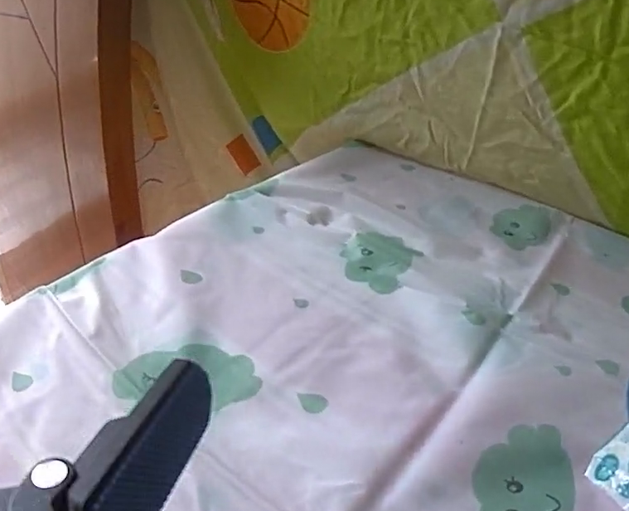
| the spot at pixel <132, 299> depth value (cm) | 26.2 |
| measured depth of the spot at pixel <142, 279> (cm) | 27.8 |
| range to the spot at pixel <253, 343> (cm) | 24.6 |
| the spot at pixel <213, 368> camera distance (cm) | 22.9 |
| the spot at pixel <596, 5> depth (from camera) (cm) | 25.6 |
| further back: the spot at pixel <21, 362> or the spot at pixel <364, 182> | spot at pixel <364, 182> |
